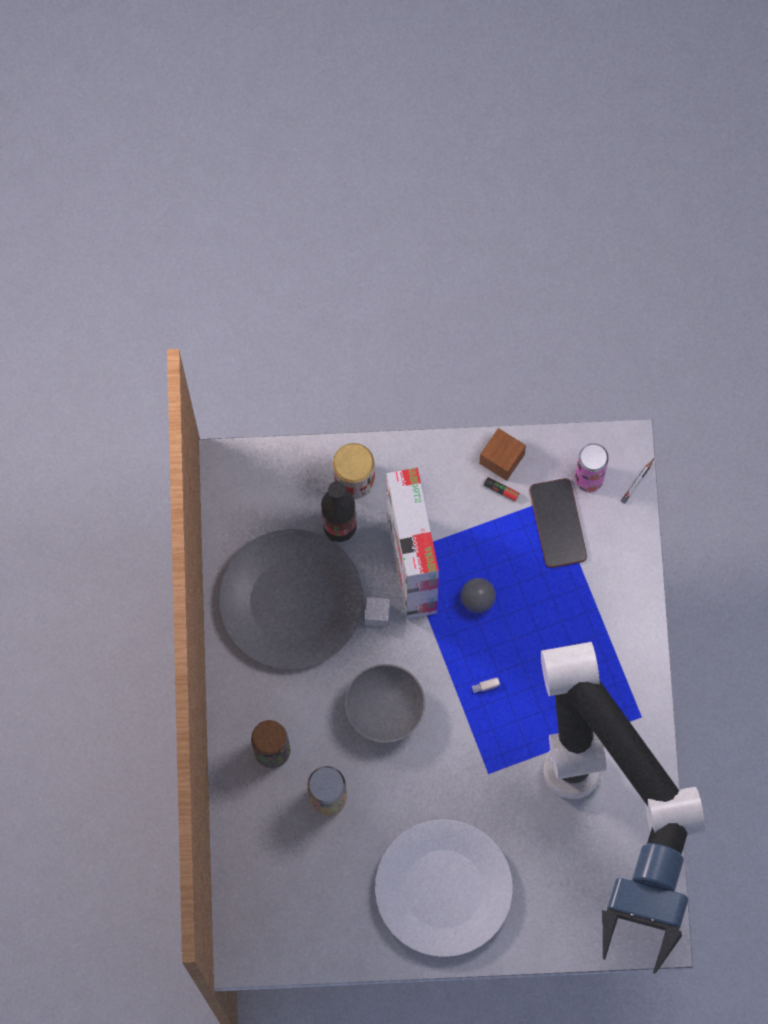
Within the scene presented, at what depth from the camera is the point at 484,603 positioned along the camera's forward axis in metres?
4.97

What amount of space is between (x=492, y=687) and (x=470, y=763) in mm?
140

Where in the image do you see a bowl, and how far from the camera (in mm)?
(385, 703), 4977 mm

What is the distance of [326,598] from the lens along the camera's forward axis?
16.505 ft

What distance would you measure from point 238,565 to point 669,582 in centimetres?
113.1

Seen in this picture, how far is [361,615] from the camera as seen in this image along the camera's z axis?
502.6 cm

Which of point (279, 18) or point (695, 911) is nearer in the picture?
point (695, 911)

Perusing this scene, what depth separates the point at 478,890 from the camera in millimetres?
4884

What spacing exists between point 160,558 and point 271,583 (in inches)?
31.86

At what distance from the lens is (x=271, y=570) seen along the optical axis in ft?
16.55

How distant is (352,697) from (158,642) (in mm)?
901

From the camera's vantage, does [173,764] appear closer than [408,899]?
No

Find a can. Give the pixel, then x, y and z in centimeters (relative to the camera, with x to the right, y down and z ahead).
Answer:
(327, 790), at (-9.7, 47.6, 481.5)

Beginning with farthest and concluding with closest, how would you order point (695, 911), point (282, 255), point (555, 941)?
point (282, 255) → point (695, 911) → point (555, 941)

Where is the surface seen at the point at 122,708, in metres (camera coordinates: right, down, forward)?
(-0.531, 0.399, 5.718)

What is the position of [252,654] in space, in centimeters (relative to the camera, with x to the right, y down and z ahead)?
(-23.3, 25.2, 498.7)

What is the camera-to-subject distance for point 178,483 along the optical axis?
461.3cm

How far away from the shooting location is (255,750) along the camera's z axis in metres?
4.85

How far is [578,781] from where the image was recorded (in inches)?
192.40
